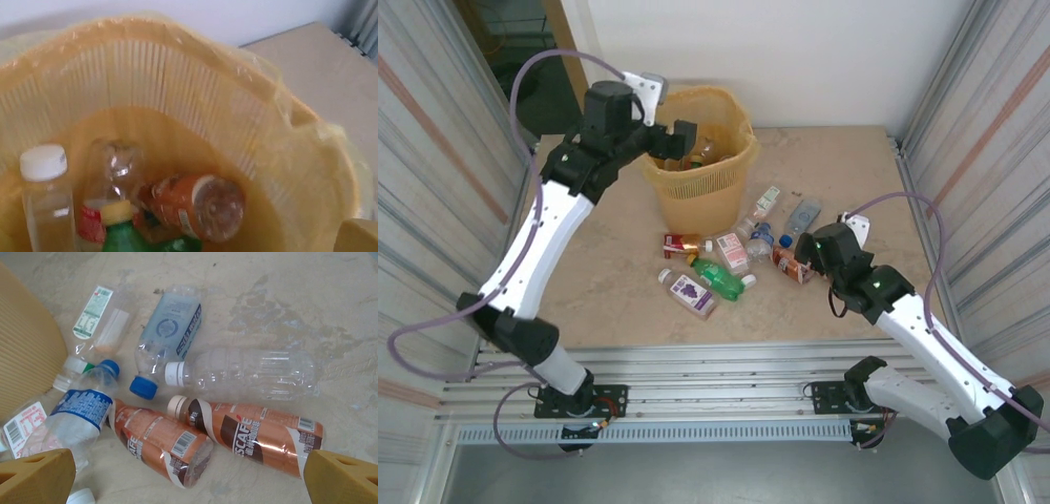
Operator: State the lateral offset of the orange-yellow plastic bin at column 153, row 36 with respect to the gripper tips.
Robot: 9 mm to the right.
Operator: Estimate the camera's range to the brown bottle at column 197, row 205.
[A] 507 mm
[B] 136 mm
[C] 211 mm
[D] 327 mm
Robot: D
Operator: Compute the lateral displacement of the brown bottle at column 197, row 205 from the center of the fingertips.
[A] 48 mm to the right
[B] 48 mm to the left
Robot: A
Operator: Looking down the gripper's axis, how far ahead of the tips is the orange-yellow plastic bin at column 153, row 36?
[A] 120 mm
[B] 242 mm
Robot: B
